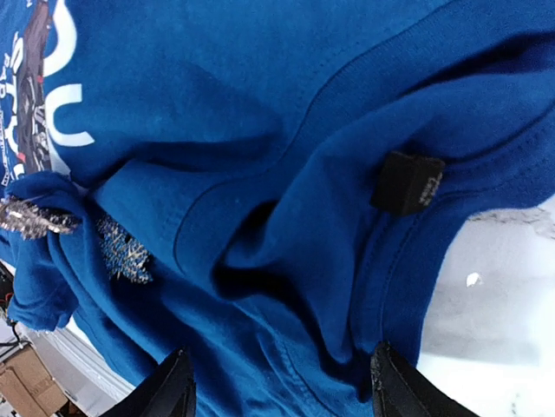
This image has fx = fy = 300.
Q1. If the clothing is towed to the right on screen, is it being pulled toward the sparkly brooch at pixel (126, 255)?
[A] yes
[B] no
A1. [B]

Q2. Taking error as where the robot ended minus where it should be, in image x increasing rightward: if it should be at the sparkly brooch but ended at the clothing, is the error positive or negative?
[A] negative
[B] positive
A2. [B]

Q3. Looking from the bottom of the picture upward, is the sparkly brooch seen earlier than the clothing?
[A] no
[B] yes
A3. [B]

